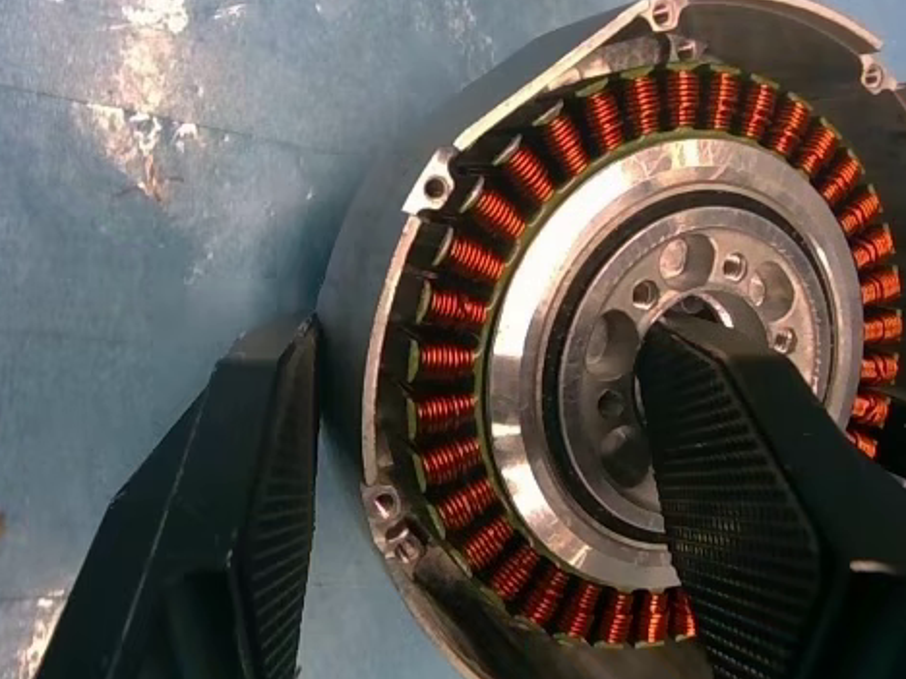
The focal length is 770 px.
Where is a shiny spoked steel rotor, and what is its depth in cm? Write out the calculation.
Pixel: (713, 151)
Edge pixels: (404, 595), (878, 56)
Apparent span = √((878 − 404)² + (595 − 56)²) = 718 px
Physical span ≈ 9.6 cm
Distance = focal length × physical span / apparent span = 770 × 9.6 / 718 = 10.3 cm
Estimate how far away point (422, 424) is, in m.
0.096
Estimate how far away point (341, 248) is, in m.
0.103
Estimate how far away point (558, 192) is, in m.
0.096
